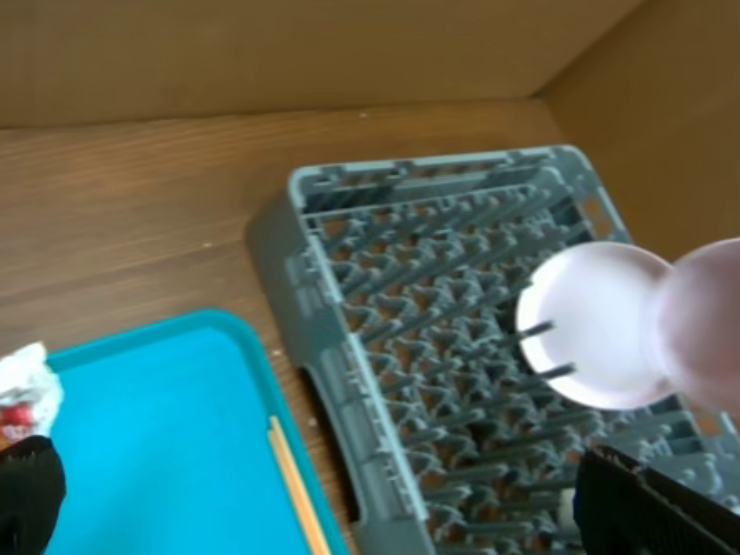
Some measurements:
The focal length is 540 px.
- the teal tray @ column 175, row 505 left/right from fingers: 0.119 m left
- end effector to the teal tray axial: 0.245 m
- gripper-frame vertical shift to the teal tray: 0.296 m down
